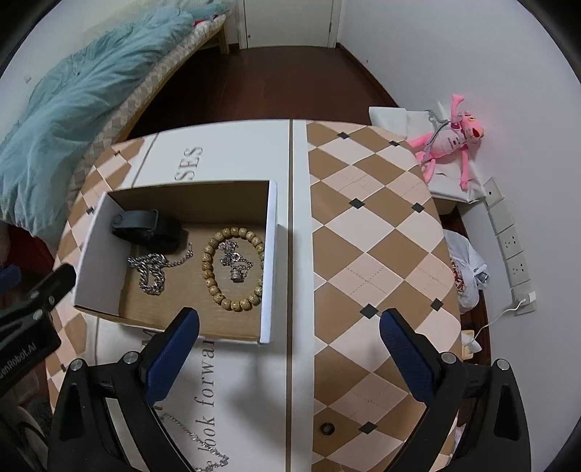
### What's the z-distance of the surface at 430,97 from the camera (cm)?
66.6 cm

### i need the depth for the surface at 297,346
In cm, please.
18.8 cm

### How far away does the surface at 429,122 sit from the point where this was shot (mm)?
666 mm

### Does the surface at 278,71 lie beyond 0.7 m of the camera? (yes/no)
yes

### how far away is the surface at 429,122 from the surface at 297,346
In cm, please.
94.4 cm

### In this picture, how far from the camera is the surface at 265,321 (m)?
0.128 m

